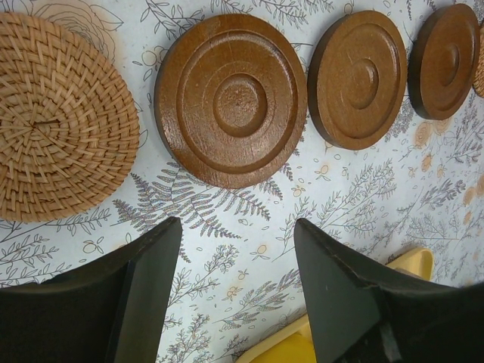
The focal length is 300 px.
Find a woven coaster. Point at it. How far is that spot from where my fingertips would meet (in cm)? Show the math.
Where the fingertips would meet: at (236, 222), depth ≈ 14.9 cm
Woven coaster: at (69, 126), depth ≈ 14.9 cm
Forward = object depth - fingertip depth = 14.9 - 14.9 = 0.0 cm
Right of the fingertips ≈ -8.5 cm
Down from the fingertips ≈ -4.9 cm
Straight-line distance = sqrt(forward^2 + right^2 + down^2) = sqrt(0.0^2 + (-8.5)^2 + (-4.9)^2) = 9.8 cm
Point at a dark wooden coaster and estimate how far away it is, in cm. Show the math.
Pixel: (231, 94)
Edges: (230, 14), (230, 187)
Size in the image = 187 - 14 = 173 px
True size ≈ 10.6 cm
Distance from the camera = focal length * true size / size in the image = 300 * 10.6 / 173 = 18.4 cm
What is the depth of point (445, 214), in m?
0.396
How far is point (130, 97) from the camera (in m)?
0.159
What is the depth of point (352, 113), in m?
0.245
